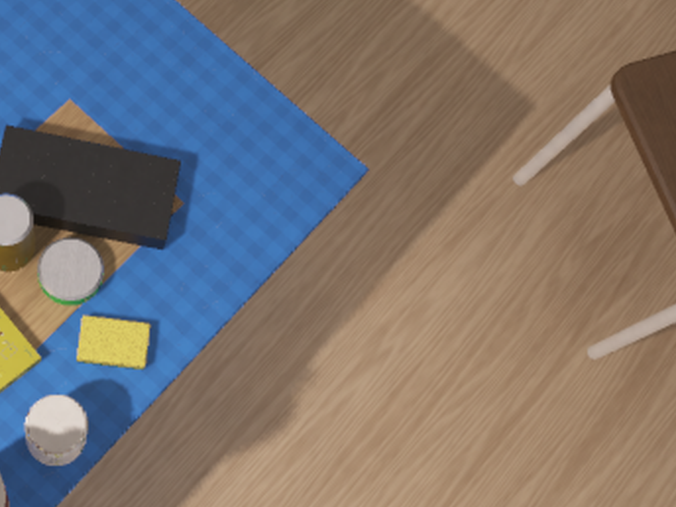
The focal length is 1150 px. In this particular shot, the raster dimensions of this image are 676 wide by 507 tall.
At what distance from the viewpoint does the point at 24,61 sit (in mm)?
1557

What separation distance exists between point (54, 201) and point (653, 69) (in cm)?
107.5

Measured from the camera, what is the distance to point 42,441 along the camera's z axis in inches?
51.51

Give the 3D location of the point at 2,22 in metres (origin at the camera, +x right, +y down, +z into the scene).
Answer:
(-0.466, -0.322, 1.567)

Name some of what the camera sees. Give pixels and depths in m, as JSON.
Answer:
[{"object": "jar", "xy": [56, 429], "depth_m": 1.316}, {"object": "box", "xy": [89, 185], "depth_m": 1.479}, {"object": "sponge", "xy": [112, 342], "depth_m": 1.445}]

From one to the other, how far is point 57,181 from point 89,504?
2.523ft

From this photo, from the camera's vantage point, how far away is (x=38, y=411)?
4.321ft

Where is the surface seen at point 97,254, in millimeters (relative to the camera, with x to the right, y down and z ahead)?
(-310, 1, 1464)

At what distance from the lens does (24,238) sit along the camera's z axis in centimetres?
136.4

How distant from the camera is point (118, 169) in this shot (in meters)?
1.495

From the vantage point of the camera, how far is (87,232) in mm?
1494

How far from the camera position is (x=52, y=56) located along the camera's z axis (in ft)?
5.149

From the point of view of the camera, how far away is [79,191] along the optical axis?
1.473m
